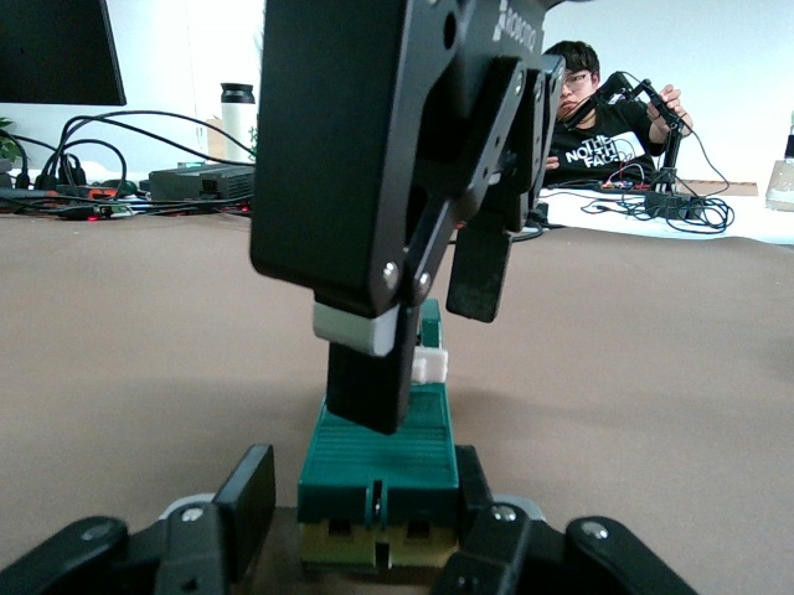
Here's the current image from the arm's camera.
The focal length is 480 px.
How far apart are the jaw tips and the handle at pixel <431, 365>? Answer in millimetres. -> Estimated at 48 millimetres.
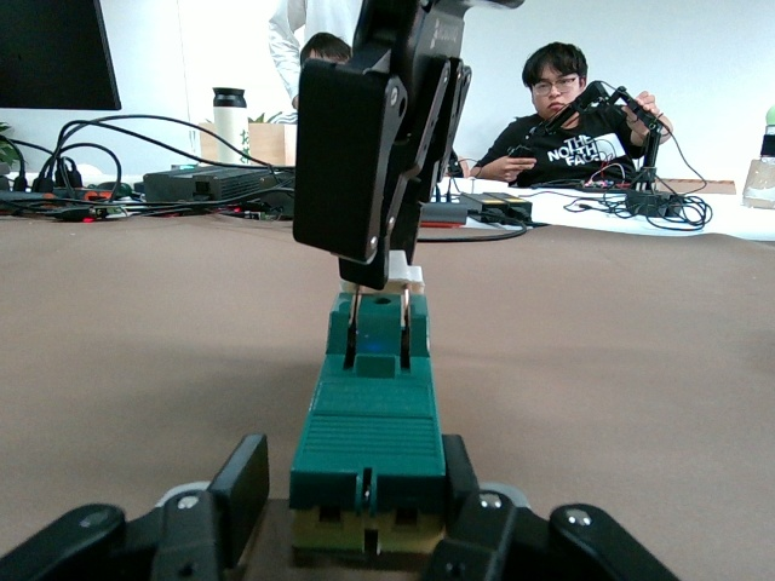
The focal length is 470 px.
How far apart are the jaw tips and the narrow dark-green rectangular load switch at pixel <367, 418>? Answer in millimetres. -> Estimated at 26 millimetres.
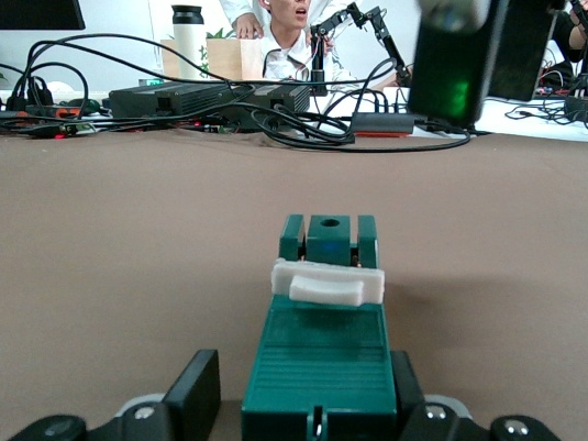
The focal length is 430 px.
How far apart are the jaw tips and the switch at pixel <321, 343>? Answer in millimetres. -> Estimated at 34 millimetres.
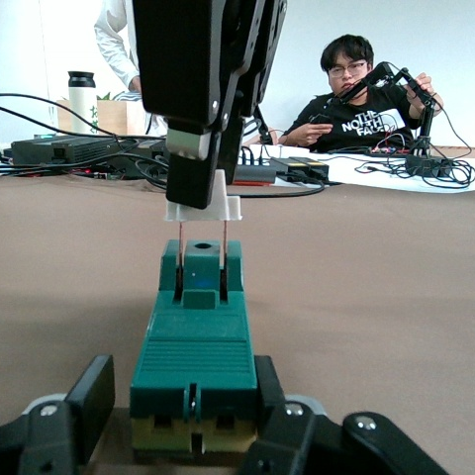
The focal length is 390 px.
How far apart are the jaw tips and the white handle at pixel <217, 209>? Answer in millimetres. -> Estimated at 87 millimetres.
